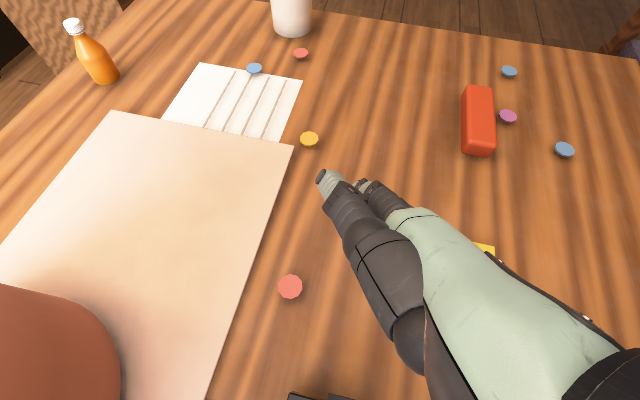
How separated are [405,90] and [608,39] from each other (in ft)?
7.726

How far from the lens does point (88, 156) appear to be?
1.633 ft

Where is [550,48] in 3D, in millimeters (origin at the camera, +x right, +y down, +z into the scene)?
(516, -339, 693)

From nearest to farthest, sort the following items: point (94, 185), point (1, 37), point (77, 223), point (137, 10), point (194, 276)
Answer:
point (194, 276) < point (77, 223) < point (94, 185) < point (137, 10) < point (1, 37)

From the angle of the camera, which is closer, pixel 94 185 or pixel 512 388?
pixel 512 388

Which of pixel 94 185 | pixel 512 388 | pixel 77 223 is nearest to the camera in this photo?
pixel 512 388

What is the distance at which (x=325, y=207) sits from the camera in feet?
0.520

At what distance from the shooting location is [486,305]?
0.245ft

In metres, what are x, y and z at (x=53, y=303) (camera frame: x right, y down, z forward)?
(-0.271, 0.105, 0.315)

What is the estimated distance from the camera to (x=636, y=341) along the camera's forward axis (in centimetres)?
38.5

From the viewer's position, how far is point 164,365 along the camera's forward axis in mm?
351

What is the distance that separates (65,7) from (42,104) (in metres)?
0.993

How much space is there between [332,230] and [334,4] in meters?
2.191

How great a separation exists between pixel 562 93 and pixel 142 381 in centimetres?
84.2

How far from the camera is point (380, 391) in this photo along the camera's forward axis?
13.81 inches

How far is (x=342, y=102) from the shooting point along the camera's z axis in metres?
0.588

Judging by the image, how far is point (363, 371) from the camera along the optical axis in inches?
14.19

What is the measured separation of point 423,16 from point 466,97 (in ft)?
6.262

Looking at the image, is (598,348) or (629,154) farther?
(629,154)

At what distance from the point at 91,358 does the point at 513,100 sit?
0.756 m

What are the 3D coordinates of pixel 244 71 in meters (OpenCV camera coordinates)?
(-0.152, -0.259, 0.623)

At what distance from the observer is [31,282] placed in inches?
15.53
